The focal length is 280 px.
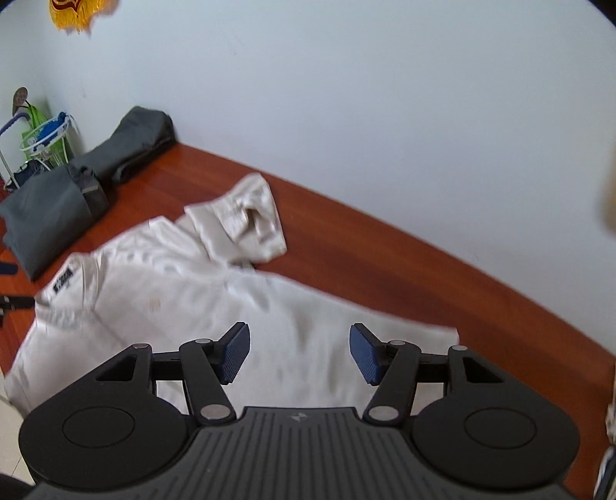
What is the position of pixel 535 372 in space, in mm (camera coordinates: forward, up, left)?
(213, -122, -254)

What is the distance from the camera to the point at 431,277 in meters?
0.287

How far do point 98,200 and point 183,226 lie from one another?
193 mm

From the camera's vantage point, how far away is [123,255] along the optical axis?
0.316 metres

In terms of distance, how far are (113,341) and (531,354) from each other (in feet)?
1.479

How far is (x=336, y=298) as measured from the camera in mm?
278

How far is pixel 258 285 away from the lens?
0.285 m

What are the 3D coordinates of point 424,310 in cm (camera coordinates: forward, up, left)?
(26.7, -5.3, -12.7)

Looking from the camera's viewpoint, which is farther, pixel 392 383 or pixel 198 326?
pixel 198 326

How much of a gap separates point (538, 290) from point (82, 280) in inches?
23.07

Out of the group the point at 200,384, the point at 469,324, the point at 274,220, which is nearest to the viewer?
the point at 200,384

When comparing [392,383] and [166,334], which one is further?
[166,334]

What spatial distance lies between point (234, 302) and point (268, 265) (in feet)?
0.174

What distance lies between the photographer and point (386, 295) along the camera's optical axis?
28.0 cm

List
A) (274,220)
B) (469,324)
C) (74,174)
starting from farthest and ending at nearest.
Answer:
(74,174) > (274,220) > (469,324)

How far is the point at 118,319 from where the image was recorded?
0.272 meters

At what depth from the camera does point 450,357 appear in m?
0.078

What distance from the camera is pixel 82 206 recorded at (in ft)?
1.200

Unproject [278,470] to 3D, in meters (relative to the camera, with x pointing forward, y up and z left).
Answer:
(0.041, -0.037, 0.003)

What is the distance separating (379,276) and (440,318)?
0.254ft

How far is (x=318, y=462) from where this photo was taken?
4.3 centimetres

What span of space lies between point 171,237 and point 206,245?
52 mm

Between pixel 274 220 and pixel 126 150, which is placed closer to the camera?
pixel 274 220
